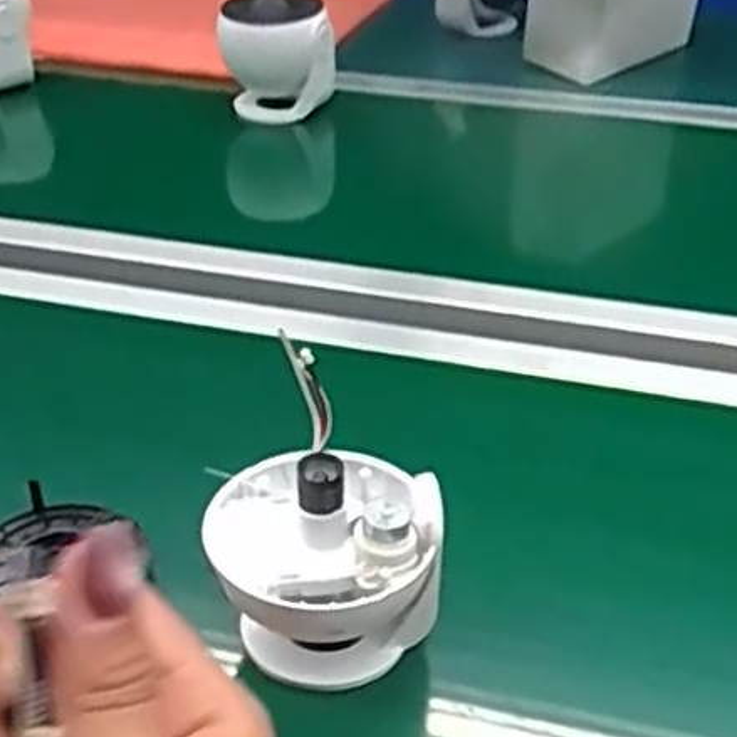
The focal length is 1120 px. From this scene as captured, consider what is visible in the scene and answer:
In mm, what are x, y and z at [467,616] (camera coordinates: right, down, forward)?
(89, 222, 979)

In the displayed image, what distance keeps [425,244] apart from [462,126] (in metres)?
0.166

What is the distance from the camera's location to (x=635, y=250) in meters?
1.520

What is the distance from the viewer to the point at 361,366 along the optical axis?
34.47 inches

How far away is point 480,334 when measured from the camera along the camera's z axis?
2.977 feet

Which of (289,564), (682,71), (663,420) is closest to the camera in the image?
(289,564)

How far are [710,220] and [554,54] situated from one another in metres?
0.277

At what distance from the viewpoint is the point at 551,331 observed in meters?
0.897

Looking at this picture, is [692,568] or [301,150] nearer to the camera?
[692,568]

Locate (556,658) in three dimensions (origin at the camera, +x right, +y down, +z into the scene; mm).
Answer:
(172, 265, 994)

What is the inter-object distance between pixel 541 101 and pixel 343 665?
93.6 cm

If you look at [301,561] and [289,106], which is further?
[289,106]

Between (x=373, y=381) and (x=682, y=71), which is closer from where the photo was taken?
(x=373, y=381)

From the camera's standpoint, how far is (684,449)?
2.898 ft

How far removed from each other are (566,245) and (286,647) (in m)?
1.047

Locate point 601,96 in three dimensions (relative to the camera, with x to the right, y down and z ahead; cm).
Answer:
(26.7, -30.4, 136.7)

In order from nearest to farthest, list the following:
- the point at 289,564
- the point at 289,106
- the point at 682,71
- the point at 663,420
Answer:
the point at 289,564 < the point at 663,420 < the point at 289,106 < the point at 682,71

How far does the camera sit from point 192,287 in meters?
0.983

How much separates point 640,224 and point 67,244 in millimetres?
795

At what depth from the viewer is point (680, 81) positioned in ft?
4.623

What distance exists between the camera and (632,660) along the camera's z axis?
0.993 meters

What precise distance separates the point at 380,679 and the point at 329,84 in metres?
0.837

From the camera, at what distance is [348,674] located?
58.1 centimetres
